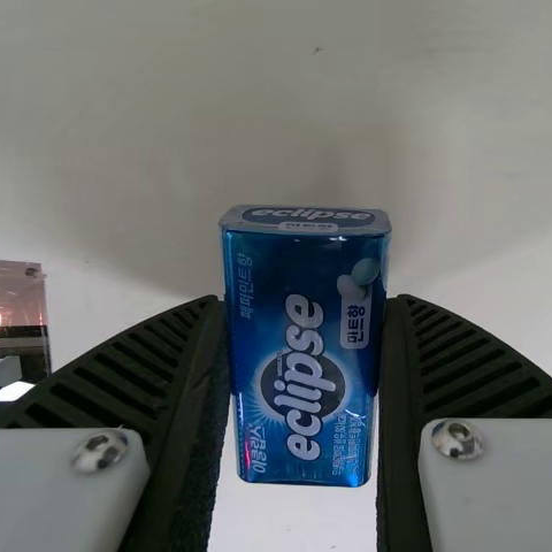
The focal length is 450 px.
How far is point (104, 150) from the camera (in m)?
0.13
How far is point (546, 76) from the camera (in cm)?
13.9
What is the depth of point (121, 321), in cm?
14.2
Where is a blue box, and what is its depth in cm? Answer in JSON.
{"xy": [305, 267], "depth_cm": 10.4}
